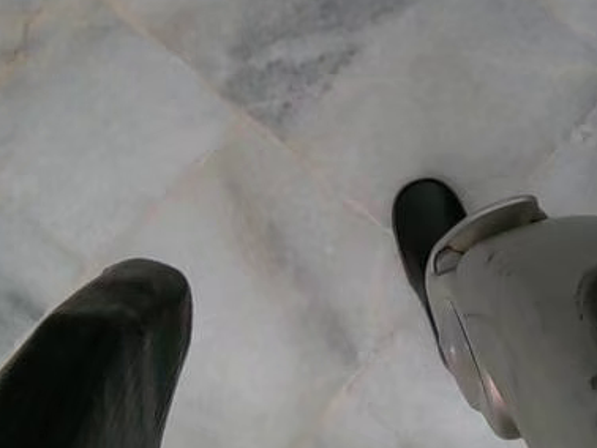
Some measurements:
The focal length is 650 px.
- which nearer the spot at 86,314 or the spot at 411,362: The spot at 86,314
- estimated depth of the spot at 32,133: 0.667 metres
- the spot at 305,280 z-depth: 0.633 metres
